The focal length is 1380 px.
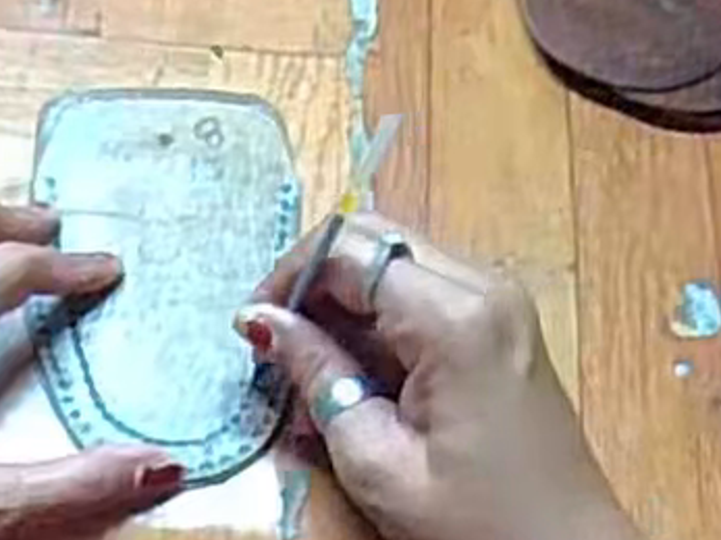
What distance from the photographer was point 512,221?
0.481 meters

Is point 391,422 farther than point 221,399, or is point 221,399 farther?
point 221,399

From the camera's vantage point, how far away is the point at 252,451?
413mm

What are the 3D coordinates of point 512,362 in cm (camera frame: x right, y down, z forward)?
(3.8, 2.4, 36.3)

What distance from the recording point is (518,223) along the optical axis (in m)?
0.481

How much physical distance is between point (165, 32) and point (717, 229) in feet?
0.679

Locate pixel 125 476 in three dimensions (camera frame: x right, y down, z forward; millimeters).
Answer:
(-67, 59, 387)

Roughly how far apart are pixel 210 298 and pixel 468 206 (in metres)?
0.098

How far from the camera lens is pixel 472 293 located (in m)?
0.359

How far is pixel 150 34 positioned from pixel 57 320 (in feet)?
0.444

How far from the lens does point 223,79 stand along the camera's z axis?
0.504 meters

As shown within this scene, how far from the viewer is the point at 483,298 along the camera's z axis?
1.176 ft

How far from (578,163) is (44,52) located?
193mm

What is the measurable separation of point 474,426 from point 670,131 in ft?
0.655

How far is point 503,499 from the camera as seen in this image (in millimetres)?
360

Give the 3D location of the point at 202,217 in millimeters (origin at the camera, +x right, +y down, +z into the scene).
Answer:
(-53, -17, 457)

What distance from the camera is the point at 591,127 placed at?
1.683 ft

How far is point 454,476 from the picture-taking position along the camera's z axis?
36.3 centimetres

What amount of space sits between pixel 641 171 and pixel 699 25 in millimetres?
71
